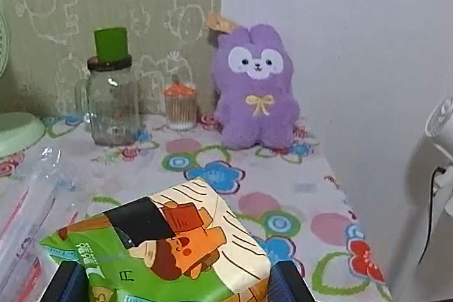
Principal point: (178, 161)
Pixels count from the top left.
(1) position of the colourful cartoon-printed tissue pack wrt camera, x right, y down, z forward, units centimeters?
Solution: (-0.3, 3.3, 12.0)
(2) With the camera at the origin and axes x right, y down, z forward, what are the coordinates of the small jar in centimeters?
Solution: (0.7, -10.7, 66.1)
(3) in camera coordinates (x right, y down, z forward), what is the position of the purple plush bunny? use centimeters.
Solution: (12.4, -11.7, 59.1)
